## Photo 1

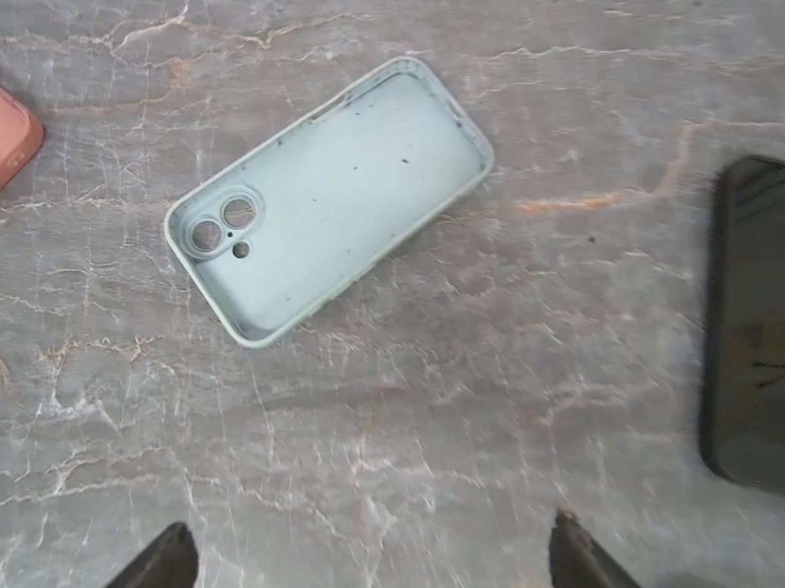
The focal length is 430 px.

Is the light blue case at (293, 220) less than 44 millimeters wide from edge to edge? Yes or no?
no
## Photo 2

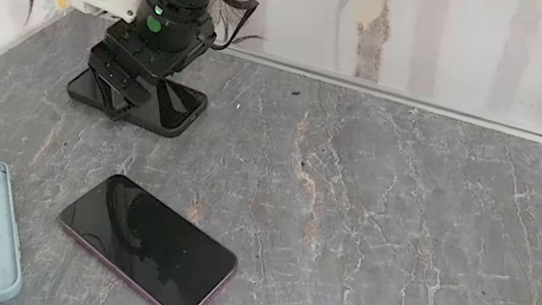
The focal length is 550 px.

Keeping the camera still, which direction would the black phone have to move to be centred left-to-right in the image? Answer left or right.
right
